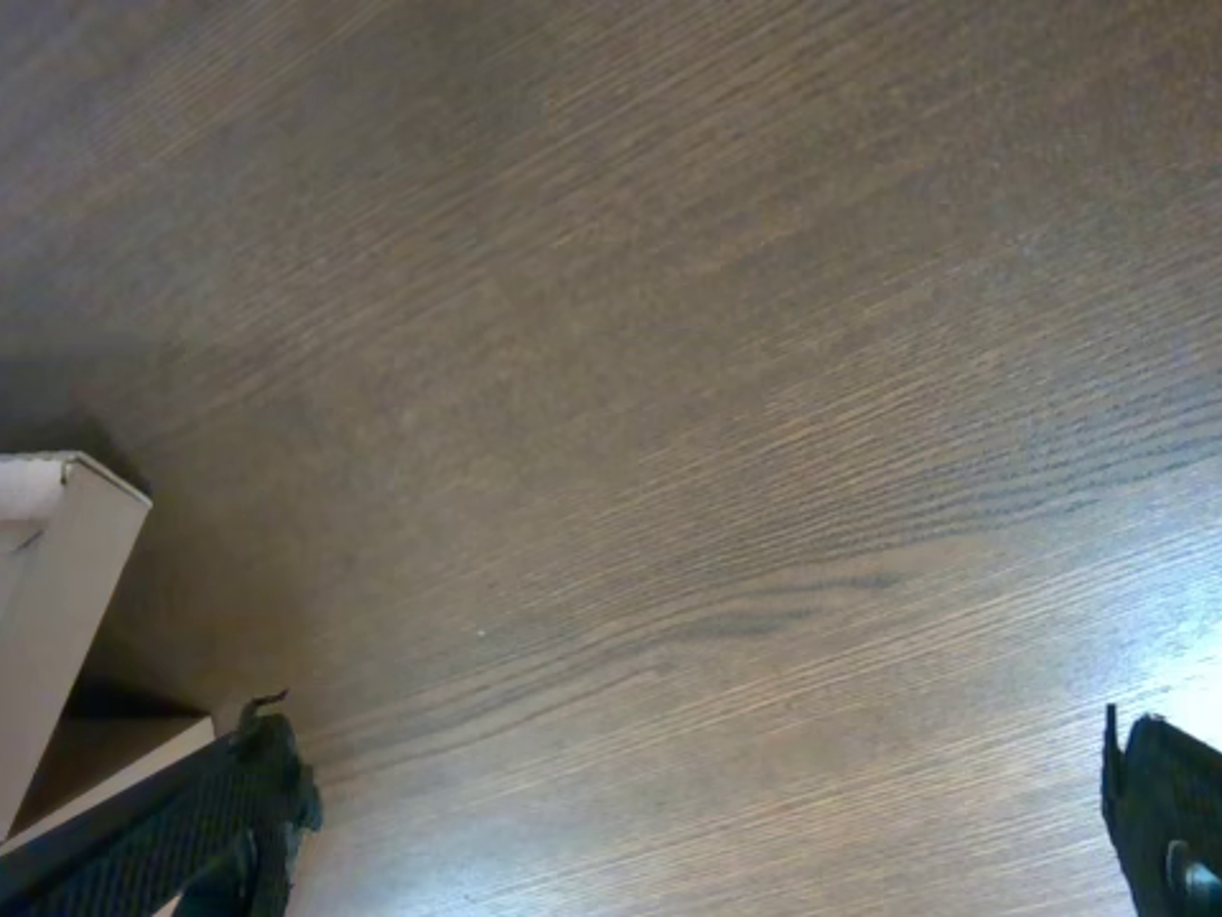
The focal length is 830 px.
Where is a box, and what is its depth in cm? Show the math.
Pixel: (21, 520)
Opposite edges: (28, 457), (28, 783)
Size in the image = 783 - 457 = 326 px
Actual size ~ 12.9 cm
Depth = focal length * actual size / size in the image = 830 * 12.9 / 326 = 32.8 cm
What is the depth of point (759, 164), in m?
0.296
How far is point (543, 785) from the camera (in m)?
0.358
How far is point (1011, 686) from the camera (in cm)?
31.3
